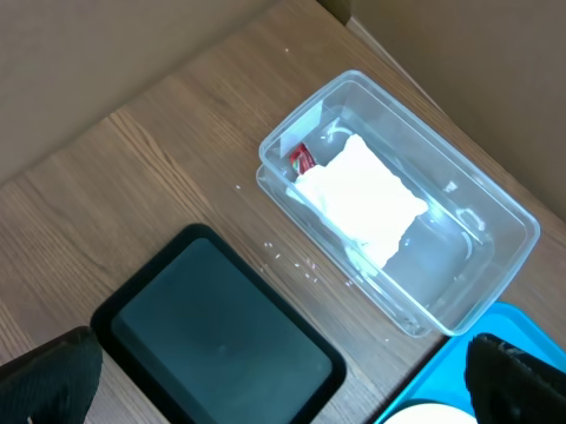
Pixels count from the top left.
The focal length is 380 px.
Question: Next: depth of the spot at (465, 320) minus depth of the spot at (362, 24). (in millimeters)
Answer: Around -246 millimeters

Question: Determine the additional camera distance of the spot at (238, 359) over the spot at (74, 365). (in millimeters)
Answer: Around 394 millimeters

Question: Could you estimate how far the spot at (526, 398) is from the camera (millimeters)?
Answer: Around 72 millimeters

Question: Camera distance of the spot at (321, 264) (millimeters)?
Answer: Around 527 millimeters

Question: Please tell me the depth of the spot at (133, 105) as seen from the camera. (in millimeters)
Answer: Around 585 millimeters

